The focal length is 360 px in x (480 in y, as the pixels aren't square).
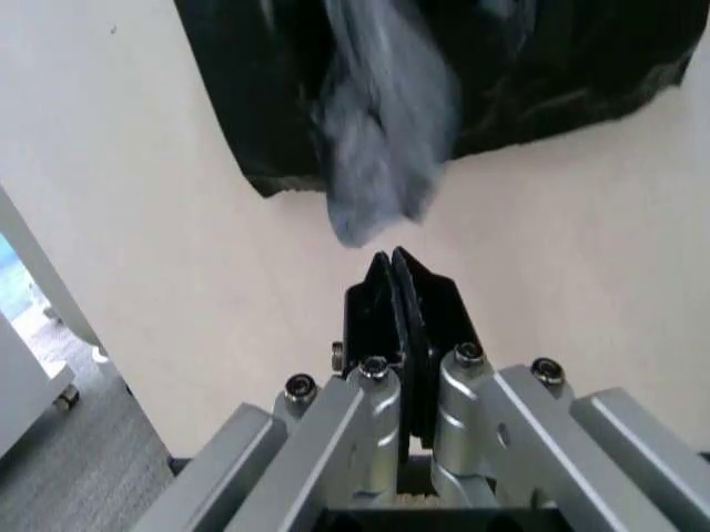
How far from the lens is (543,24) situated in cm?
19.9

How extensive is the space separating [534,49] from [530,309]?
7.03 inches

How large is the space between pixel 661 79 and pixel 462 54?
12.8 cm

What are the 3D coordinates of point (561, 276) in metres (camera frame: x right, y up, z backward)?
(0.177, -0.005, -0.302)

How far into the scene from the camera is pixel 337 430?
0.228ft

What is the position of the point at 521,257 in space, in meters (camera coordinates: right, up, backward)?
(0.144, 0.007, -0.306)

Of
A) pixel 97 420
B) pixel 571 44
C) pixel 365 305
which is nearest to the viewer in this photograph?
pixel 365 305

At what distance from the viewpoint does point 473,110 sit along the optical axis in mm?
227

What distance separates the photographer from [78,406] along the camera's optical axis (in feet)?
3.437

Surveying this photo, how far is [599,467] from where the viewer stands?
5.9 cm

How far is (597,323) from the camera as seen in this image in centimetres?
30.9

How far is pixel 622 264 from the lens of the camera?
0.283 m

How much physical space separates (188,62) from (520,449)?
35.1 cm

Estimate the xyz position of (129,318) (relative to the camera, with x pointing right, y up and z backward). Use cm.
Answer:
(-31.4, -5.3, -50.1)

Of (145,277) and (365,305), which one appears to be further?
(145,277)

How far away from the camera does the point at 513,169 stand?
28.0 centimetres

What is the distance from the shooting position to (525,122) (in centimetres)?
23.5

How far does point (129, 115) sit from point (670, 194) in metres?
0.475

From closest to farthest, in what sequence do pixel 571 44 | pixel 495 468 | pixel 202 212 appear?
pixel 495 468 → pixel 571 44 → pixel 202 212

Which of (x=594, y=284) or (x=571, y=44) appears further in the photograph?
(x=594, y=284)

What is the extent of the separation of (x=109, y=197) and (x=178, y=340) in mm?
162

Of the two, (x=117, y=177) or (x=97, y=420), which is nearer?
(x=117, y=177)

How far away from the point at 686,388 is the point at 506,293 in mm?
162
